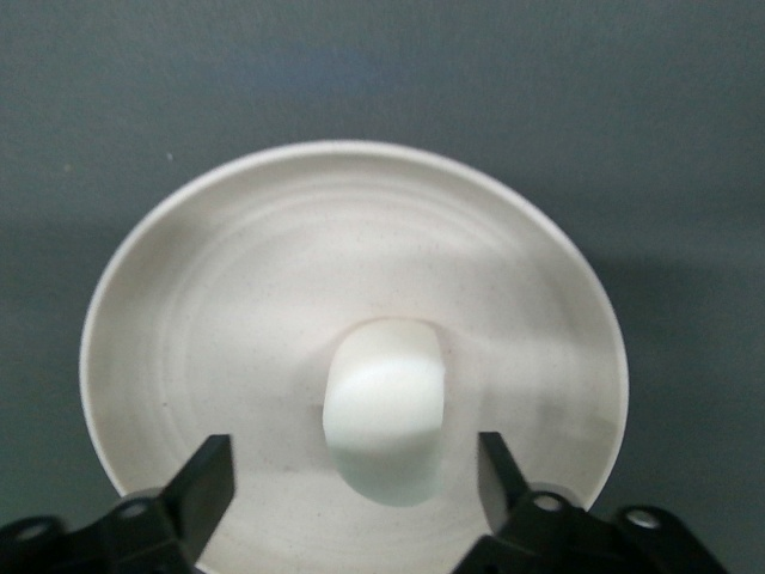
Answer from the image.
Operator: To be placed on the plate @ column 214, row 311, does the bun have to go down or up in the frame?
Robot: up
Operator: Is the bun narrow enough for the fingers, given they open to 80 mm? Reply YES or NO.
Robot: YES
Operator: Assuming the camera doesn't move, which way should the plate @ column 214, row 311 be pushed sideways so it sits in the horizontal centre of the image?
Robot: right
